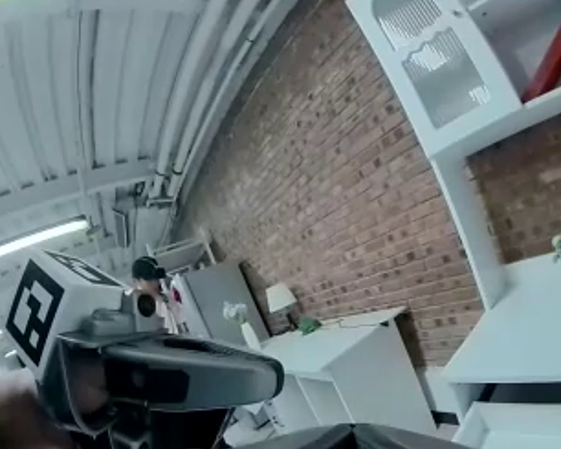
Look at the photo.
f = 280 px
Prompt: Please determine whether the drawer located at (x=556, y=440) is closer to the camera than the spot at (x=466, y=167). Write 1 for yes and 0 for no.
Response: 1

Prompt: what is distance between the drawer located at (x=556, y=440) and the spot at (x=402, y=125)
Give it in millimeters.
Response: 1244 mm

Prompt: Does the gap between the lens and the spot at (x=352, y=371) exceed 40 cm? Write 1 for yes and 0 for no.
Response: 1

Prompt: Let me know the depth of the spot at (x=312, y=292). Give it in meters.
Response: 1.916 m

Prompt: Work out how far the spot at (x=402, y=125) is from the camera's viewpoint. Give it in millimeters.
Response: 1141 mm

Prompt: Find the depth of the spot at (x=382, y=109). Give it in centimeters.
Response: 121.1 cm

